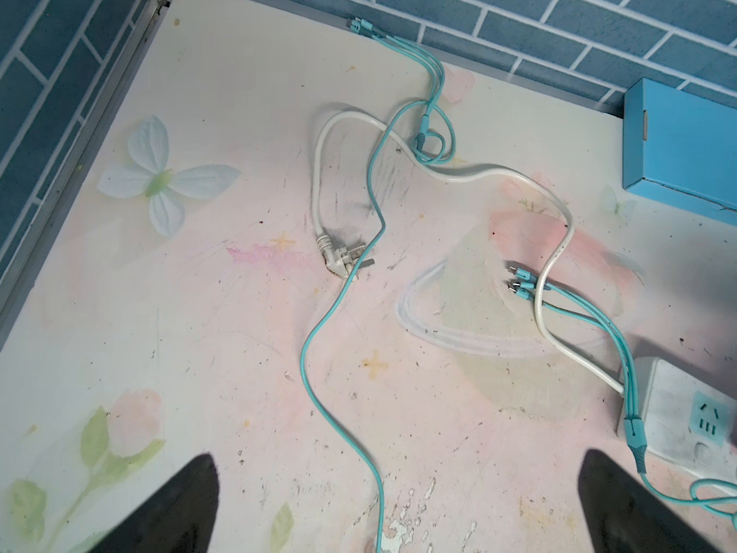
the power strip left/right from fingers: Right by 0.262m
